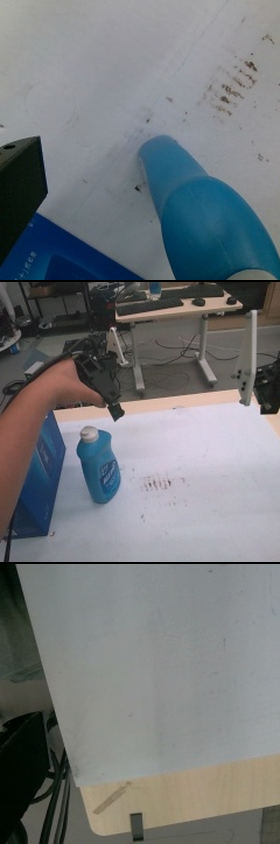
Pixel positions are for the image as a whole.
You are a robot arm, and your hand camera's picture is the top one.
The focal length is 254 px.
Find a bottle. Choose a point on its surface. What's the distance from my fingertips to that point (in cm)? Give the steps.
Where the fingertips would meet: at (165, 154), depth: about 11.2 cm
Bottle: at (210, 215), depth: about 11.9 cm
Ahead = object depth - fingertip depth = 11.9 - 11.2 = 0.7 cm
Right of the fingertips: about 2.2 cm
Down from the fingertips: about 2.9 cm
Straight-line distance = sqrt(ahead^2 + right^2 + down^2) = sqrt(0.7^2 + 2.2^2 + 2.9^2) = 3.7 cm
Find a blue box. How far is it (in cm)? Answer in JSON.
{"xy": [64, 258], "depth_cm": 23.9}
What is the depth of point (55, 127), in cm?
26.1
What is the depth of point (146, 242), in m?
0.29
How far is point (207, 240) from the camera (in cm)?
11.4
